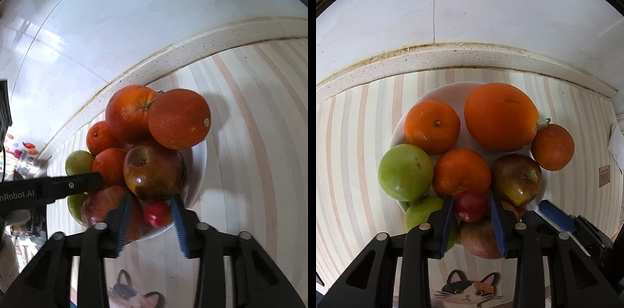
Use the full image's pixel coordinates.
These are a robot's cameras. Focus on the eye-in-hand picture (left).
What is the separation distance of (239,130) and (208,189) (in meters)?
0.07

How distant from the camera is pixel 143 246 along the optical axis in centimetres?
16.4

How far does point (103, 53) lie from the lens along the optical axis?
0.18 m

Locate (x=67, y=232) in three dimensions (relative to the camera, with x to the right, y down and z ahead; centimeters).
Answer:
(-21.9, 19.6, 28.0)

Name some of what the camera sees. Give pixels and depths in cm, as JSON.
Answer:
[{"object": "dark mottled apple", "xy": [153, 170], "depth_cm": 11.6}]

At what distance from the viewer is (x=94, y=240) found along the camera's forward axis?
5.9 cm

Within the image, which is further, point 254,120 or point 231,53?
point 231,53

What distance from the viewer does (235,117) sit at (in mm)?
147

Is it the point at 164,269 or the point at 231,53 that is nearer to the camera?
the point at 164,269

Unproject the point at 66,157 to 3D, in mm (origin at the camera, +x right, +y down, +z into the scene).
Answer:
(-253, 8, 368)

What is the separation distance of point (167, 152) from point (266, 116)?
0.12 m

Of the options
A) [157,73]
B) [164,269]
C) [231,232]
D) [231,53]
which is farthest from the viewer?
[157,73]

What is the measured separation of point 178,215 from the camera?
8.5cm

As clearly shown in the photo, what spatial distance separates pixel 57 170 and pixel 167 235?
40.3 centimetres

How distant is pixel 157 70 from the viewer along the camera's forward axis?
220 millimetres

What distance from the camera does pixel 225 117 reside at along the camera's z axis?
0.15 meters

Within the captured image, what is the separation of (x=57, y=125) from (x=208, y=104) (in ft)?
1.20

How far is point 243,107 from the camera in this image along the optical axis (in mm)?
144
